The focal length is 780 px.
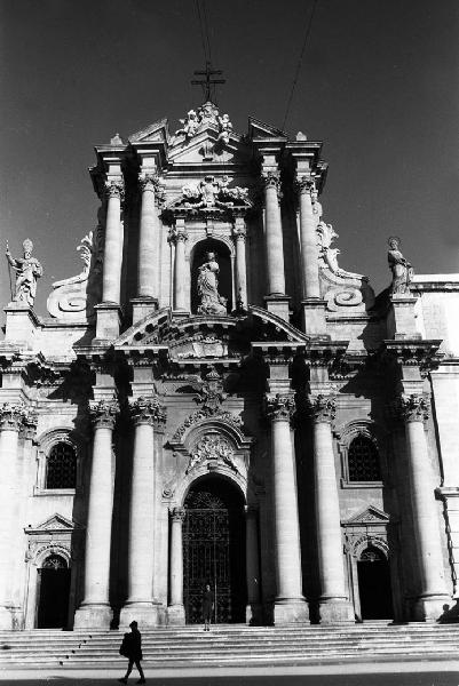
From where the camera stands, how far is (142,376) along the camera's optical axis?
74.1 ft

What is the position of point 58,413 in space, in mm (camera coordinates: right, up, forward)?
(-5112, -2110, 23438)

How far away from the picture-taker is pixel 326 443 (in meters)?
22.0

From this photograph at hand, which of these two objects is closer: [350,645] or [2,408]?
[350,645]

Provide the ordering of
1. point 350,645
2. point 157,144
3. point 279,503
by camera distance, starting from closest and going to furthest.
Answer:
point 350,645 → point 279,503 → point 157,144

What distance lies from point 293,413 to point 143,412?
4.26 m

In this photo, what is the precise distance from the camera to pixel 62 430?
76.4ft

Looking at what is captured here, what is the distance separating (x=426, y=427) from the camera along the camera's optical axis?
23031mm

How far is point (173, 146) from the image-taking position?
1067 inches

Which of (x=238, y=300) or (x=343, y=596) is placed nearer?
(x=343, y=596)

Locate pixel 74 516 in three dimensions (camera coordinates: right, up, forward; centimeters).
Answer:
(-439, -493, 2222)

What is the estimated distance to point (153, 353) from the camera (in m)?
22.4

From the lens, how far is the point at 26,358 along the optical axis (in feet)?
74.4

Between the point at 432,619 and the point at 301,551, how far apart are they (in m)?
3.90

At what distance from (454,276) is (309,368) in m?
6.64

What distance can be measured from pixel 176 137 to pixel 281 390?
10.3 metres

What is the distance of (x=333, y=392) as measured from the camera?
22.5 metres

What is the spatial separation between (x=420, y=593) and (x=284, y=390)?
258 inches

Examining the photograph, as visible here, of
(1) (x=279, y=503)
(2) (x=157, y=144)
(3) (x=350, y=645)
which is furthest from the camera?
(2) (x=157, y=144)

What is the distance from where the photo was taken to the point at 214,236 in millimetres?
25922

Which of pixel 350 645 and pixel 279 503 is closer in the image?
pixel 350 645

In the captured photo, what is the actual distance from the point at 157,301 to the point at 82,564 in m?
7.91

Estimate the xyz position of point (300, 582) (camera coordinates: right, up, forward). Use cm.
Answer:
(188, -636, 2075)
